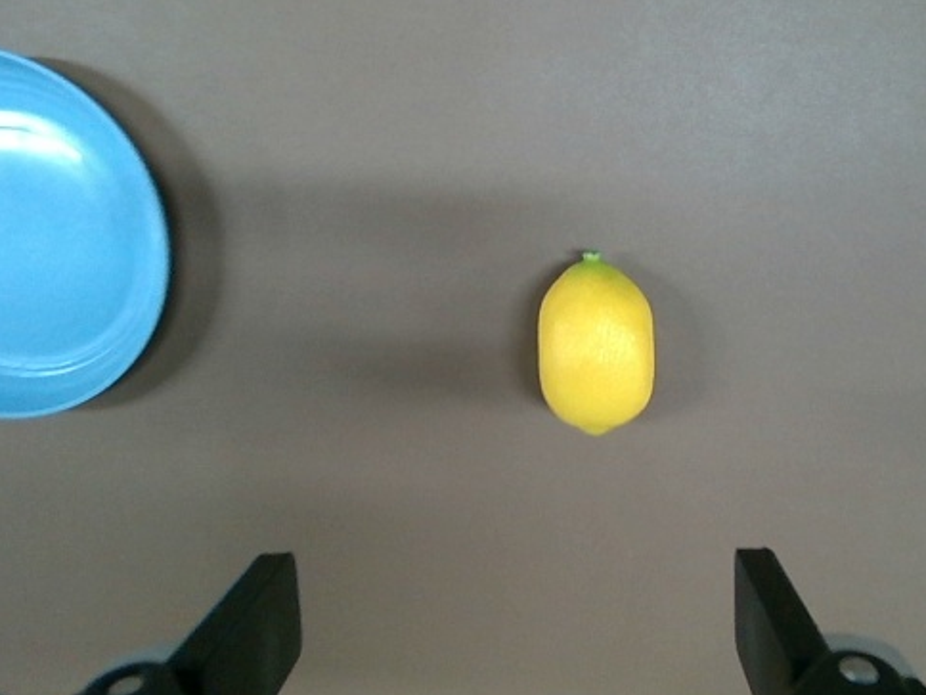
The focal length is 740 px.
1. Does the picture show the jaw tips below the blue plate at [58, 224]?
yes
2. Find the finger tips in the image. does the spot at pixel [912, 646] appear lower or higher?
lower
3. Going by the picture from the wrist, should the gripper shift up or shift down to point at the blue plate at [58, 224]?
up
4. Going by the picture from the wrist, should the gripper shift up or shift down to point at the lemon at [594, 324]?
up
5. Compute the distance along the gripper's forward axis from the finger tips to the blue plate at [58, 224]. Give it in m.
0.251
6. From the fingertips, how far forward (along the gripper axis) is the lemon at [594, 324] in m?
0.193
